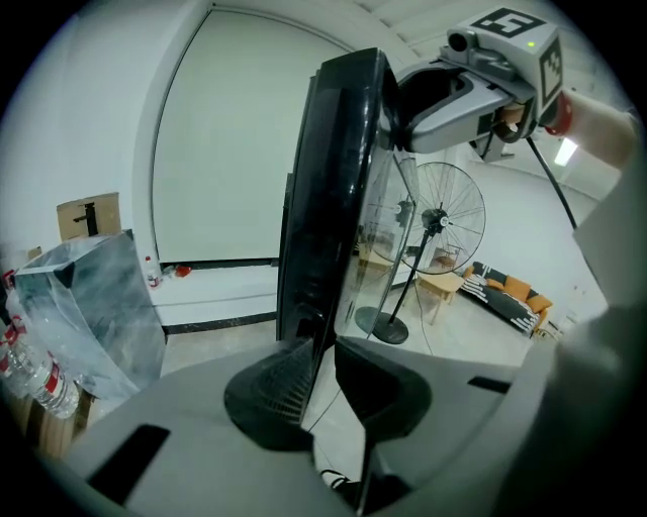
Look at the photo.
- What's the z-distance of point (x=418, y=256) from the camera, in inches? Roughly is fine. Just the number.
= 43
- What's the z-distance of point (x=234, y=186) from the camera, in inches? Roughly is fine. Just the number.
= 34
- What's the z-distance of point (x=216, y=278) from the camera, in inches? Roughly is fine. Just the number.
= 39
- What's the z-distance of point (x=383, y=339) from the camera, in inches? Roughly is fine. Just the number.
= 48
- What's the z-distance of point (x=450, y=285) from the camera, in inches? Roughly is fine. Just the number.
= 57
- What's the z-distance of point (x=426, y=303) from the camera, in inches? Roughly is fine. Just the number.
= 74
